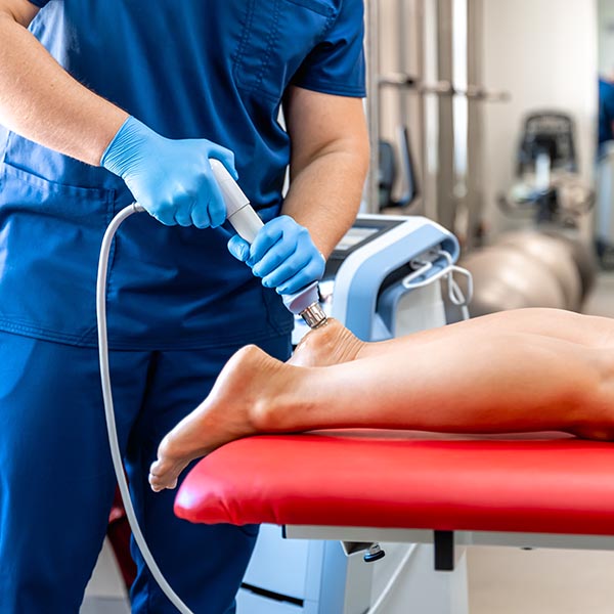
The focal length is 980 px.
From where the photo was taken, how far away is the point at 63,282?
1293mm

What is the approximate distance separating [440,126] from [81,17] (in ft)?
16.7

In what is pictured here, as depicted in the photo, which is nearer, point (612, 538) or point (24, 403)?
point (612, 538)

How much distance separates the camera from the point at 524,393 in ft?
3.31

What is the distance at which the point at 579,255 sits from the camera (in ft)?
17.7

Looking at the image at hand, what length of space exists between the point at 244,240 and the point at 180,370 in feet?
0.81

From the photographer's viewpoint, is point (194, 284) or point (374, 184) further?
point (374, 184)

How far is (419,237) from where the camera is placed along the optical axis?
5.91ft

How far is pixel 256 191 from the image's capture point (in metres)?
1.42

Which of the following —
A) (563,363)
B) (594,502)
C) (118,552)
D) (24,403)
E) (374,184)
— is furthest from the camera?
(374,184)

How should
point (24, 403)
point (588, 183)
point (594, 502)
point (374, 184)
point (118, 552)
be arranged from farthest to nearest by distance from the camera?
point (588, 183), point (374, 184), point (118, 552), point (24, 403), point (594, 502)

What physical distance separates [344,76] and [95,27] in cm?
42

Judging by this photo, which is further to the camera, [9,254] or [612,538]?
[9,254]

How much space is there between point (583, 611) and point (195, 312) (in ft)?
4.94

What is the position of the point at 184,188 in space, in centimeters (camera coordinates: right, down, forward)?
(-14, -13, 110)

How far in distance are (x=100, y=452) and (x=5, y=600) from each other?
0.22 meters

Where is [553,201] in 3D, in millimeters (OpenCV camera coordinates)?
(1628, -701, 6484)

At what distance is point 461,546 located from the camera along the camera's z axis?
89 centimetres

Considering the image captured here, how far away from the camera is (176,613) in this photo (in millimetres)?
1445

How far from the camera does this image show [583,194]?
6574 mm

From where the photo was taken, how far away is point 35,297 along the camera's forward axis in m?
1.29

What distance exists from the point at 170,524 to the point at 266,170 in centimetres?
53

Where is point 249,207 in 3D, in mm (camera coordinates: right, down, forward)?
(-69, -119, 1170)
